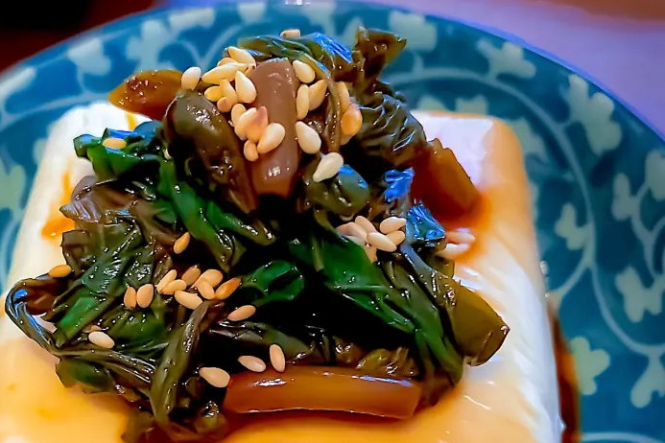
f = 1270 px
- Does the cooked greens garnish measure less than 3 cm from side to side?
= nope
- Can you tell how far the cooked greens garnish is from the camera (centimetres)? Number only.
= 14.8
